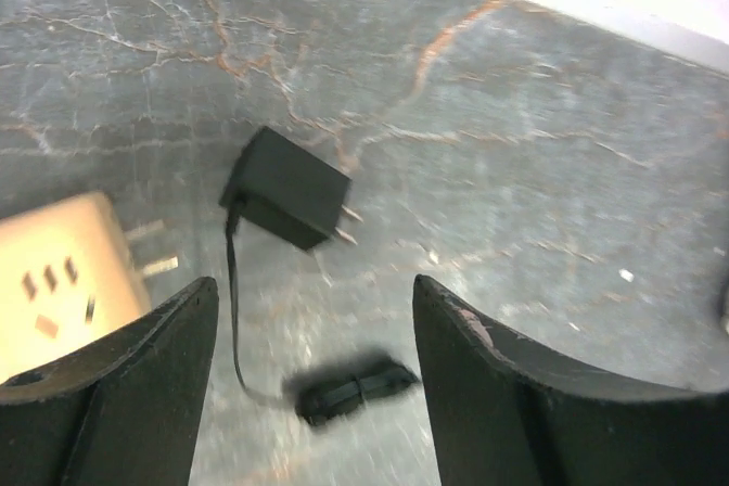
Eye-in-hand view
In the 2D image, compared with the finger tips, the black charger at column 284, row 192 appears higher.
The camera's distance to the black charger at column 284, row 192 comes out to 202 mm.
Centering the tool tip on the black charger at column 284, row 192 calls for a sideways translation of 13 mm left.
